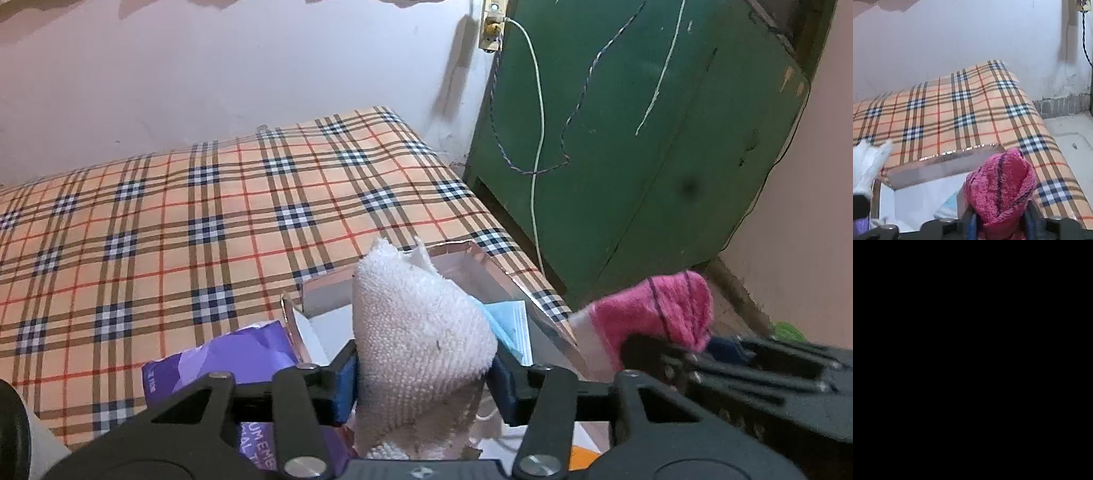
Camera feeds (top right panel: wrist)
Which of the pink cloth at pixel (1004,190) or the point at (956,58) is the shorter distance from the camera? the pink cloth at pixel (1004,190)
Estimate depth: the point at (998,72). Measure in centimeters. 61.7 centimeters
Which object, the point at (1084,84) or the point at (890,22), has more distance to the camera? the point at (1084,84)
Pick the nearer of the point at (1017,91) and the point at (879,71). the point at (1017,91)
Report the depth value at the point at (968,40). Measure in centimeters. 100.5 centimeters
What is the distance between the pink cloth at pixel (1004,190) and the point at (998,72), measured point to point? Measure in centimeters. 52.1 centimeters
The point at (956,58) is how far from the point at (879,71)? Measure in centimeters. 31.4 centimeters
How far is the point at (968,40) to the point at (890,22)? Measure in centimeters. 30.9 centimeters
